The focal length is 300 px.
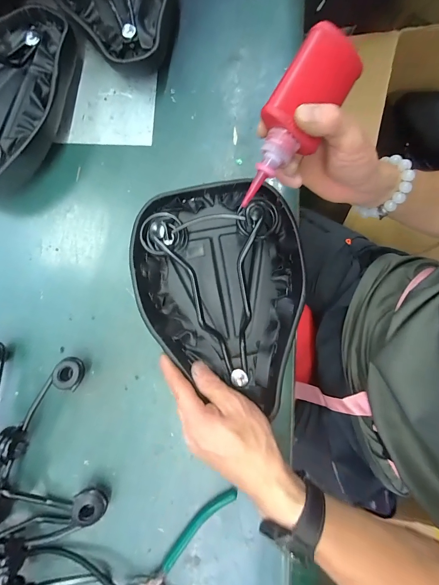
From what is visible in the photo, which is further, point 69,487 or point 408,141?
point 408,141

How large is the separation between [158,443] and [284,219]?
12.17 inches

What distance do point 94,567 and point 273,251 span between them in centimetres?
39.9

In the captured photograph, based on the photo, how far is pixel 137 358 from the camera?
0.407 meters

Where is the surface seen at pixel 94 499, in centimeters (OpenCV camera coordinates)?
(-13.4, 21.6, 38.7)

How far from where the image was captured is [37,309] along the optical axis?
409mm

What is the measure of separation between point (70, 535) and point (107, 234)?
0.346 metres

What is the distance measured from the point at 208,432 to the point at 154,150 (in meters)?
0.355

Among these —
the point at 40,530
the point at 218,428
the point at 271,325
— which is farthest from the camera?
the point at 40,530

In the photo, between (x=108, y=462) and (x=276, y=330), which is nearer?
(x=276, y=330)

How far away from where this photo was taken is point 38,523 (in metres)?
0.396

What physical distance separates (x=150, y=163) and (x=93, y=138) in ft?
0.295

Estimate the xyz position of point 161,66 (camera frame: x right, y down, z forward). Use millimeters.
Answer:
(-86, -341, 397)

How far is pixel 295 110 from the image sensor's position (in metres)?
0.198

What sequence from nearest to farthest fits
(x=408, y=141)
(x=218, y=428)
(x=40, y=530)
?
(x=218, y=428), (x=40, y=530), (x=408, y=141)

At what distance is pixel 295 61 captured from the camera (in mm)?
203

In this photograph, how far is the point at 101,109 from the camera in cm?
40.6

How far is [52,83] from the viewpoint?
1.175 feet

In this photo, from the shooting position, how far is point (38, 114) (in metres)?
0.358

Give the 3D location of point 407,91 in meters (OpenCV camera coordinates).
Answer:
(0.567, -0.608, 0.776)

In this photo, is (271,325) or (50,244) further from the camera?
(50,244)

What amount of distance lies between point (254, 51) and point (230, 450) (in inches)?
20.88

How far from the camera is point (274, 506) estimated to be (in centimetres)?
30.1
